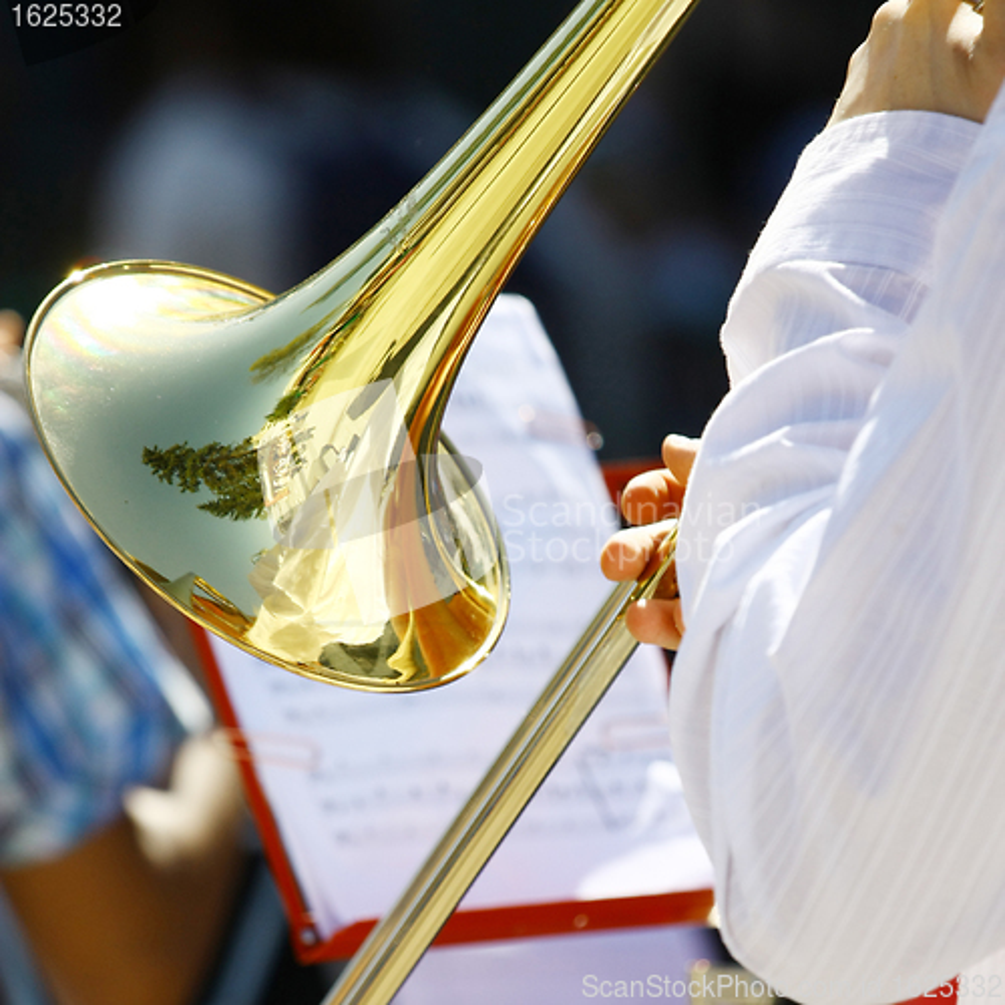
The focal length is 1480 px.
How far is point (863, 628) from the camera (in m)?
0.318
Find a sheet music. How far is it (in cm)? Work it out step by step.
Pixel: (455, 732)
Edges: (376, 913), (527, 304)
Apparent size = √((527 − 376)² + (913 − 304)²) = 627 px
True size ≈ 29.0 cm
Distance from the camera = focal length × true size / apparent size = 1480 × 29.0 / 627 = 68.5 cm
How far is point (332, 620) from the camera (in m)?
0.398
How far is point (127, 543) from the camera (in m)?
0.393
